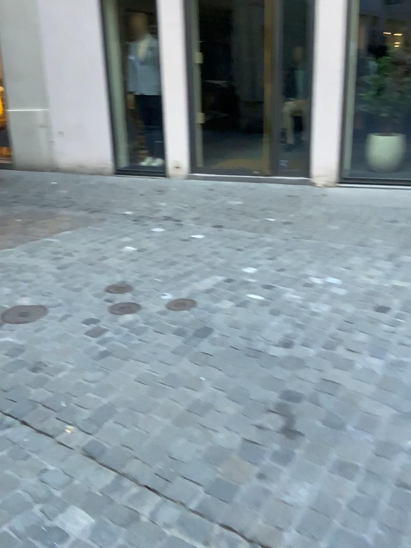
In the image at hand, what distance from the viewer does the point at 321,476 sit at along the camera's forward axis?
6.02 feet

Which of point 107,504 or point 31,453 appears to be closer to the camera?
point 107,504

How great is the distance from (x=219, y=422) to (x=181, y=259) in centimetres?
186

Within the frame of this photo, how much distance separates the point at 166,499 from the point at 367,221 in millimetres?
3555

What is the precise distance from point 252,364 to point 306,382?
27 cm

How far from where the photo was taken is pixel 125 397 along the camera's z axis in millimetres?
2293

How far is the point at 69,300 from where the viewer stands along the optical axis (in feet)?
10.6

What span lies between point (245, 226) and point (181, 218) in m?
0.63

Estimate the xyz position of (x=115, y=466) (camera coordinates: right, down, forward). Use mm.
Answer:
(-315, 668, 1916)

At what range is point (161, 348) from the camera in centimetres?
266

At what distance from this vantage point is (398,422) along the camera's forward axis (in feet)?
6.84

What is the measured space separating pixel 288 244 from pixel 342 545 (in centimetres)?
275

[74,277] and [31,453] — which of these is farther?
[74,277]

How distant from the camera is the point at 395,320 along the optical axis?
2.90 m

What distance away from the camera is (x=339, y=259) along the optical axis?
3.79m

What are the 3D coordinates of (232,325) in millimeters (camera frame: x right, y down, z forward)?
(141, 271, 2868)

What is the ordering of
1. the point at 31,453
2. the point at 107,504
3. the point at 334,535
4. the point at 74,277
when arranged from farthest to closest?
the point at 74,277 > the point at 31,453 > the point at 107,504 > the point at 334,535

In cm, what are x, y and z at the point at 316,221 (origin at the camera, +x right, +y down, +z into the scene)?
(97, -46, 476)

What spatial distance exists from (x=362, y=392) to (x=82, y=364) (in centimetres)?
125

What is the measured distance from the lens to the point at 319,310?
3.01m

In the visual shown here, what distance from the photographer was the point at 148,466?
6.29 feet

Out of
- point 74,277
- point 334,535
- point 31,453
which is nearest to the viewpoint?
point 334,535
